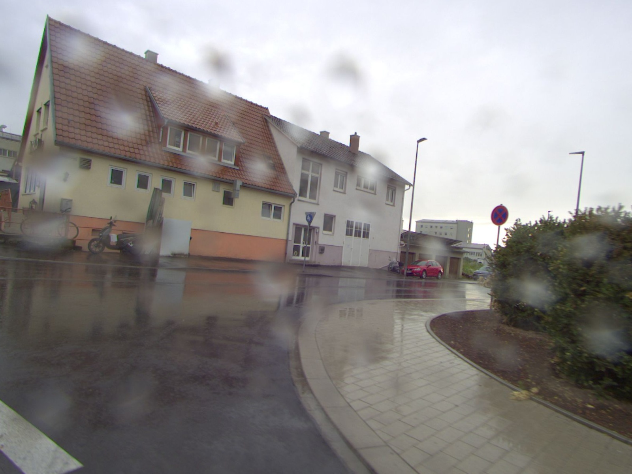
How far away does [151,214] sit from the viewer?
1697 cm

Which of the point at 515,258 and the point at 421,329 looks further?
the point at 515,258

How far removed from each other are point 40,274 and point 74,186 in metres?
3.56

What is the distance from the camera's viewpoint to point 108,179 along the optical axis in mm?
16770

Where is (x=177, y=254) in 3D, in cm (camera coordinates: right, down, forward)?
(-611, 76, 1763)

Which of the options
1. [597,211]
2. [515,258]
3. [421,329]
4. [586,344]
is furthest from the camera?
[515,258]

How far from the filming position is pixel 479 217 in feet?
38.2

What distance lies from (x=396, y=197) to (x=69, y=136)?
22.2 meters

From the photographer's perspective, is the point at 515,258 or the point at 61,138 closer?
the point at 515,258

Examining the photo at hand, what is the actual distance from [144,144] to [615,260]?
1814cm

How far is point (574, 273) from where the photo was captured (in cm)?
470

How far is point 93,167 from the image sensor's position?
16367 millimetres

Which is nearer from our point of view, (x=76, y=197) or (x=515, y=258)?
(x=515, y=258)

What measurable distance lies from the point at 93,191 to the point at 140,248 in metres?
3.03

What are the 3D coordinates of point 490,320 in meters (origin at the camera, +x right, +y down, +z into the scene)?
(4.32, 1.99, 9.39)

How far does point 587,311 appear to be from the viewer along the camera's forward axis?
14.7ft

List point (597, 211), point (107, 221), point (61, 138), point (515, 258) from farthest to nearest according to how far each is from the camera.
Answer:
point (107, 221)
point (61, 138)
point (515, 258)
point (597, 211)

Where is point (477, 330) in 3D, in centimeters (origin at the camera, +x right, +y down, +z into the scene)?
(348, 193, 818)

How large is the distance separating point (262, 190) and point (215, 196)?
2.78 m

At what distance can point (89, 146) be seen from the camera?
16.0m

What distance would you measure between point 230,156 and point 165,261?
7131 mm

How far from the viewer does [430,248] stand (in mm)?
35420

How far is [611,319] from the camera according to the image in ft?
14.0
